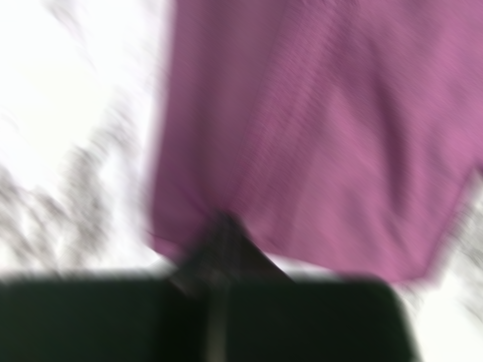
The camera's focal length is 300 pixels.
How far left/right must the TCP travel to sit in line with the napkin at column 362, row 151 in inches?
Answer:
My estimate is 2.7 inches right.
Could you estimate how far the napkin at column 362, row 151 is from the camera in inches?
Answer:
About 6.2 inches.
